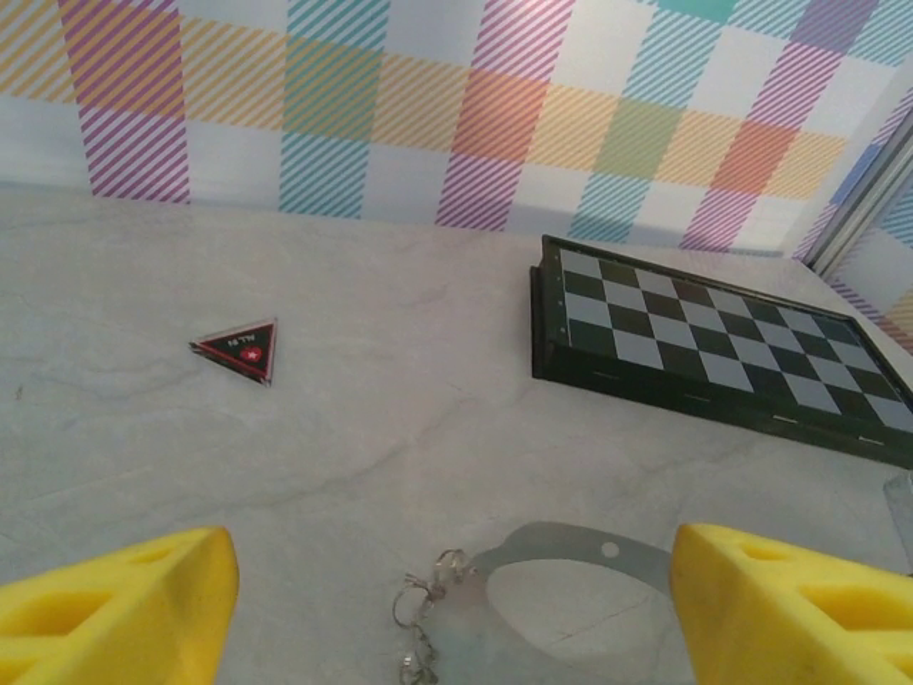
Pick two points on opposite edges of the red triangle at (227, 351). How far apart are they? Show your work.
Physical span ≈ 5.5 cm
Endpoints: (194, 351), (273, 351)
Span in the image = 273 − 194 = 79 px
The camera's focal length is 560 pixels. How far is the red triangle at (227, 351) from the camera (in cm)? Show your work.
Distance = focal length × physical span ÷ span in the image = 560 × 5.5 ÷ 79 = 39.0 cm
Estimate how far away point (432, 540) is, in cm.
33.7
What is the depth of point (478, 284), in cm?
56.1
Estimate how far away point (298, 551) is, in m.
0.312
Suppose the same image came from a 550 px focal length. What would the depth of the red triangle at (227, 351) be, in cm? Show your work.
Distance = focal length × physical span ÷ span in the image = 550 × 5.5 ÷ 79 = 38.3 cm
